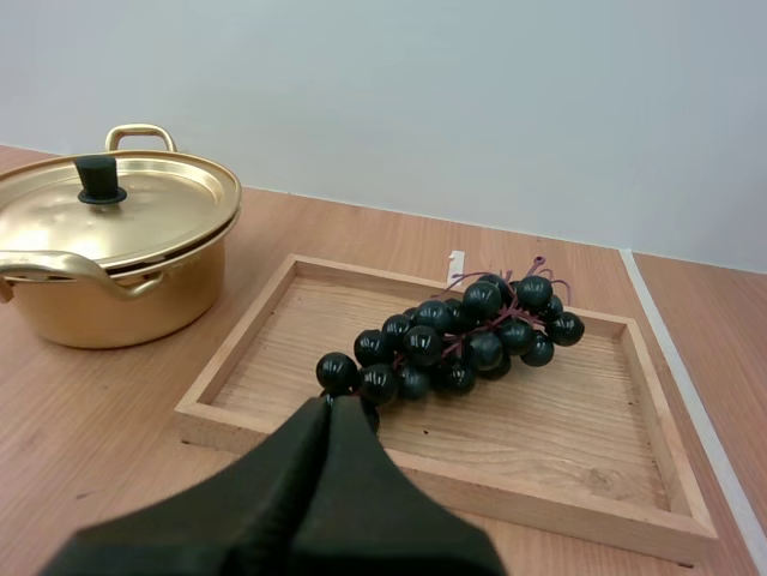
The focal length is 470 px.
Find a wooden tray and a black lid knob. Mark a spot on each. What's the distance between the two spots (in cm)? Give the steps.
Wooden tray: pixel (566, 447), depth ≈ 25.5 cm
Black lid knob: pixel (97, 171), depth ≈ 28.1 cm
Difference across the image ≈ 31.8 cm
Depth difference = 28.1 - 25.5 = 2.6 cm
Straight-line distance = sqrt(difference across the image^2 + depth difference^2) = sqrt(31.8^2 + 2.6^2) = 31.9 cm
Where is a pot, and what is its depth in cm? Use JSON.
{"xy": [113, 234], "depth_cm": 26.9}
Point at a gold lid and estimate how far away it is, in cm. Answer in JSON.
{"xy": [182, 197], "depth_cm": 31.6}
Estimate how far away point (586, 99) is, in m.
0.391
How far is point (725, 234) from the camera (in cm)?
43.5
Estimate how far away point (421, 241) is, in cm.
44.3
